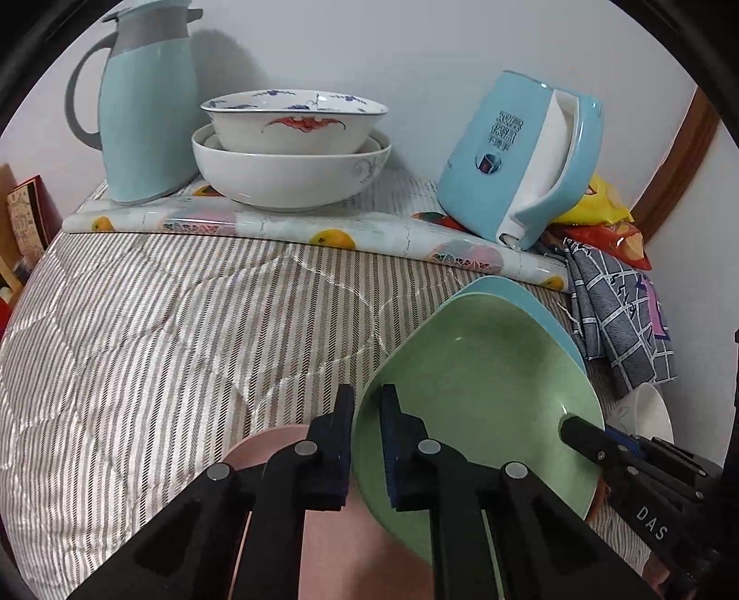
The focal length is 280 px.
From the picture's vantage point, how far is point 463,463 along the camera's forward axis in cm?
7.2

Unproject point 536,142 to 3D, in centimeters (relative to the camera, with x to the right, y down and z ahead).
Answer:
(16.1, -16.8, 19.0)

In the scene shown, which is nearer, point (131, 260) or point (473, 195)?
point (131, 260)

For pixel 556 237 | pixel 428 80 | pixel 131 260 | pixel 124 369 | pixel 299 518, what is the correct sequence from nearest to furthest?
pixel 299 518, pixel 124 369, pixel 131 260, pixel 428 80, pixel 556 237

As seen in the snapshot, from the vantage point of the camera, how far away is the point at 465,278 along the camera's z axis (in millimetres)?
258

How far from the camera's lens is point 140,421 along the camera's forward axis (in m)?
0.128

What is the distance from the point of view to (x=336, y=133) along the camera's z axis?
18.0 cm

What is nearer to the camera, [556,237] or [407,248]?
[407,248]

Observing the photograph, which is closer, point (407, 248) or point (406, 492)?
point (406, 492)

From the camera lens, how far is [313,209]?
24.4cm

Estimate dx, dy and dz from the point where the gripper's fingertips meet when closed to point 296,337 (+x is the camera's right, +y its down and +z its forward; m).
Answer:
(-0.046, -0.024, 0.057)

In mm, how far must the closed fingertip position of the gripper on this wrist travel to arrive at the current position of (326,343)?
68

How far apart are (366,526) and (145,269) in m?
0.252

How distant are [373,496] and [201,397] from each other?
0.390 ft

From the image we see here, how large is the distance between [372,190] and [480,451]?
0.289 meters

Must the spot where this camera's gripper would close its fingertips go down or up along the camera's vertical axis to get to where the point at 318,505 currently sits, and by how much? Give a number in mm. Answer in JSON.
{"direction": "down", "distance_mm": 17}

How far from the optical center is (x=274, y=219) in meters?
0.215

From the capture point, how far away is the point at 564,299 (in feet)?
0.935

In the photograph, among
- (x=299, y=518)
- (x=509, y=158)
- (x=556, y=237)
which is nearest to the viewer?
(x=299, y=518)

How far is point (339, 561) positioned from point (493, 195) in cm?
32.6

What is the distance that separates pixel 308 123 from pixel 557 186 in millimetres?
201

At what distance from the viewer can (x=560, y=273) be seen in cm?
26.3

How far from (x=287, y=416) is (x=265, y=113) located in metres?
0.201

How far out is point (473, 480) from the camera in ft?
0.210

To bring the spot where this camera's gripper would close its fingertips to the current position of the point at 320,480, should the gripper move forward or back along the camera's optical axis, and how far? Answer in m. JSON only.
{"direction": "back", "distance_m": 0.060}

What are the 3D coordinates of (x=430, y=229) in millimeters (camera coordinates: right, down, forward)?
(60, -84, 247)

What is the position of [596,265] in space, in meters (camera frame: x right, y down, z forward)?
(0.254, -0.061, 0.230)
